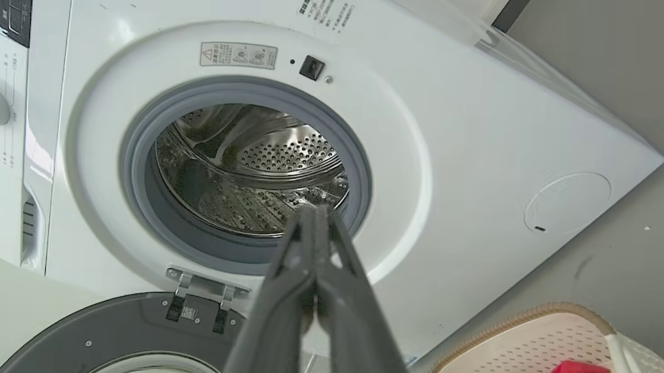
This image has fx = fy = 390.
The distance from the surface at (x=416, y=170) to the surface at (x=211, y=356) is 16 inches.
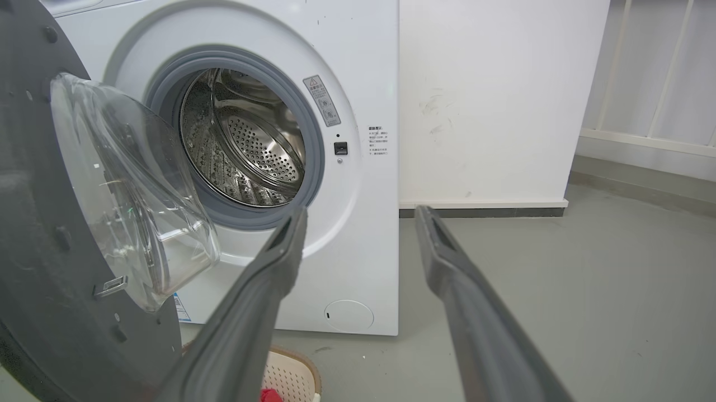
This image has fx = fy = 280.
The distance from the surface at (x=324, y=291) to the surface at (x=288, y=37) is 19 inches.
